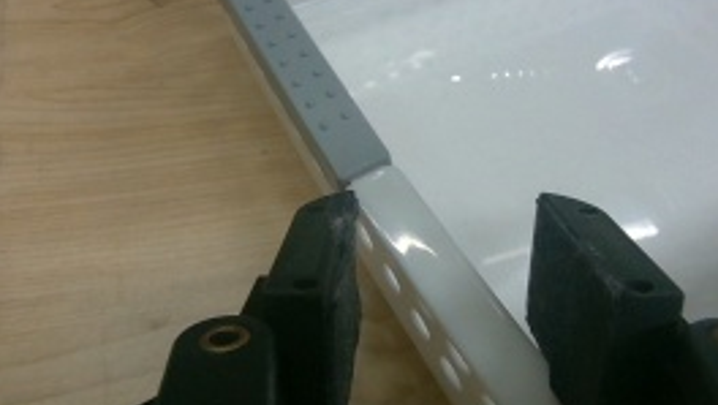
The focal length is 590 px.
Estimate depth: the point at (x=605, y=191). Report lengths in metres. The point at (x=605, y=191) sits about 0.208 metres away.
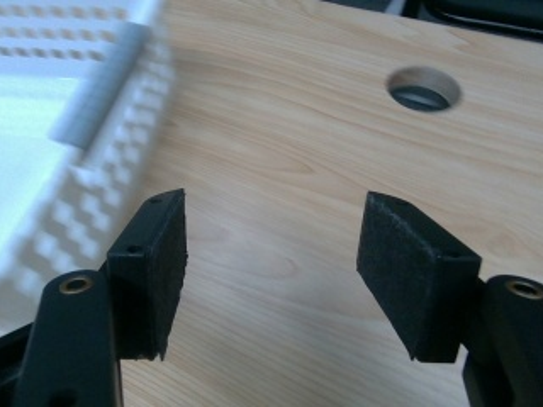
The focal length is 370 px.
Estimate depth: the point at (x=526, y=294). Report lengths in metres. The point at (x=526, y=294) sits about 0.070 metres away.
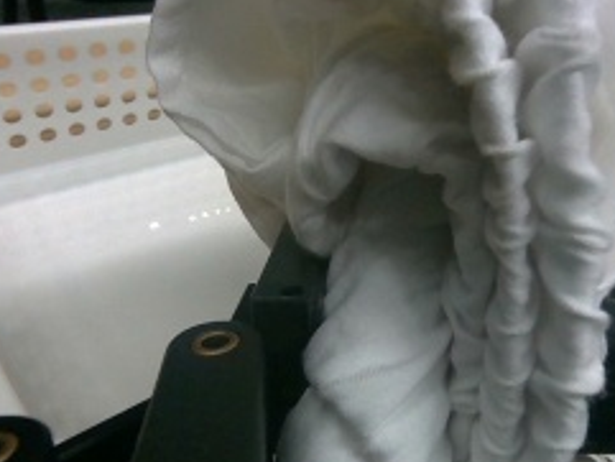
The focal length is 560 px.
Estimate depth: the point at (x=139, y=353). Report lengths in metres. The point at (x=139, y=353) sits about 0.268 metres away.
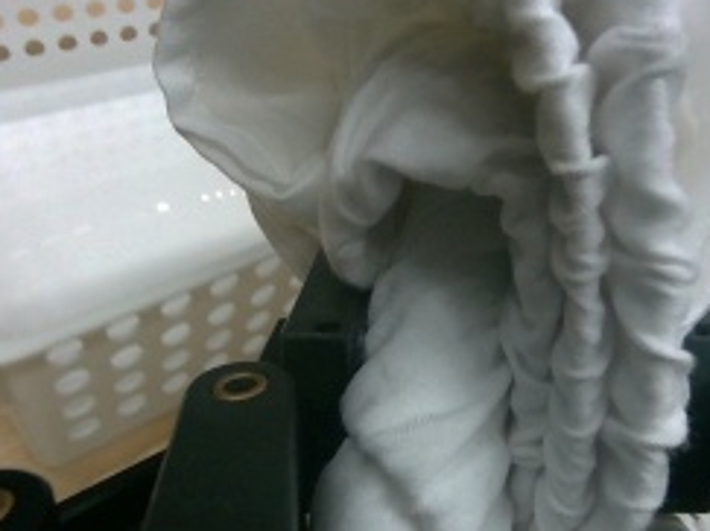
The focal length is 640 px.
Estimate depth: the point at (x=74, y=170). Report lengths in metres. The point at (x=74, y=170) sits about 0.301 metres away.
